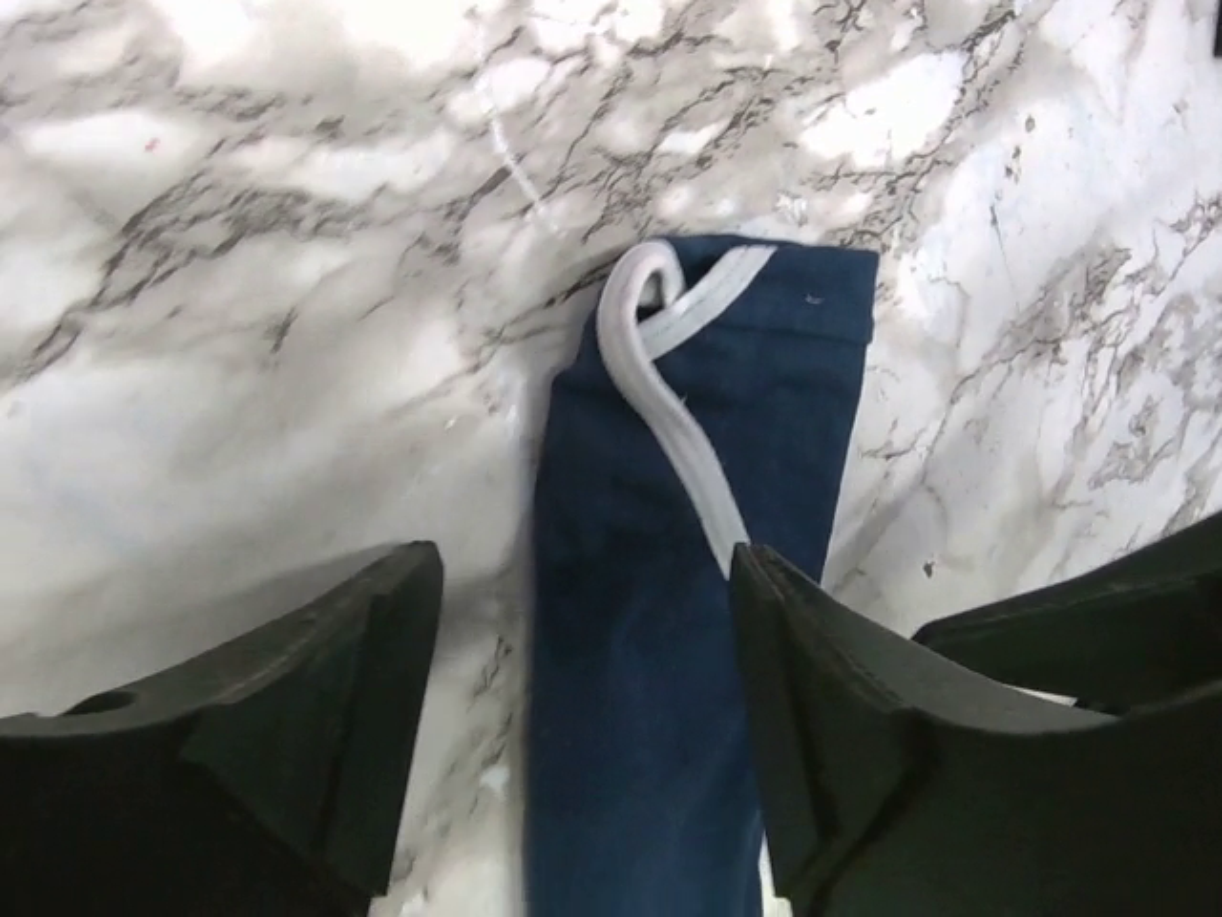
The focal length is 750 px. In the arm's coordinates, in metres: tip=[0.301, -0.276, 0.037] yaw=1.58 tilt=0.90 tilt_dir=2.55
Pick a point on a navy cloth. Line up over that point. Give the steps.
Navy cloth: at (642, 807)
Where the gripper would land: (532, 540)
Gap right in the image ≈ 0.026 m
Gap up in the image ≈ -0.072 m
Image right, in the arm's axes = (cos(yaw), sin(yaw)) = (cos(1.58), sin(1.58)) = (-0.009, 1.000)
Image up, in the arm's axes = (-sin(yaw), cos(yaw)) = (-1.000, -0.009)
Move = gap right × image right + gap up × image up = 0.026 × (-0.009, 1.000) + (-0.072) × (-1.000, -0.009) = (0.072, 0.027) m
Target = tip + move = (0.301, -0.276) + (0.072, 0.027) = (0.373, -0.249) m
Length of the move = √(0.072² + 0.027²) = 0.077 m
Lined up already (within 0.02 m)? 0.077 ≥ 0.02, so no
